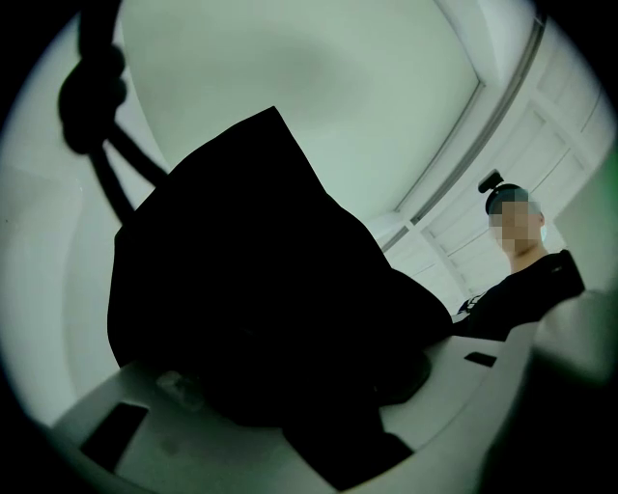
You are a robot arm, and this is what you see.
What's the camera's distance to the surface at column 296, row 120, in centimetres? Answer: The surface at column 296, row 120 sits about 34.4 cm away.
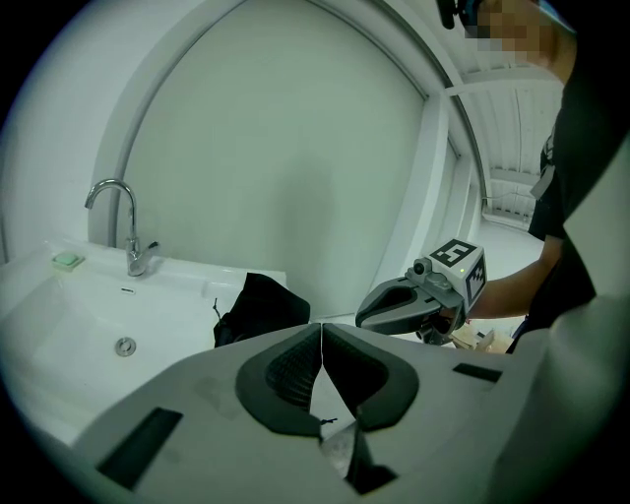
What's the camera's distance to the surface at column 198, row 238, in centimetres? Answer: The surface at column 198, row 238 sits about 48.3 cm away.
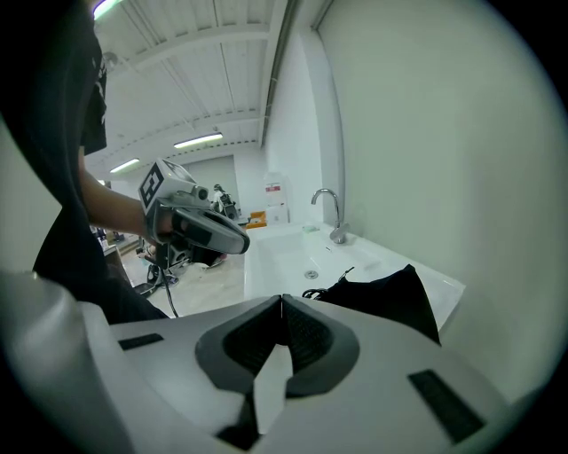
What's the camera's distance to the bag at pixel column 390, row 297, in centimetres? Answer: The bag at pixel column 390, row 297 sits about 21.1 cm away.
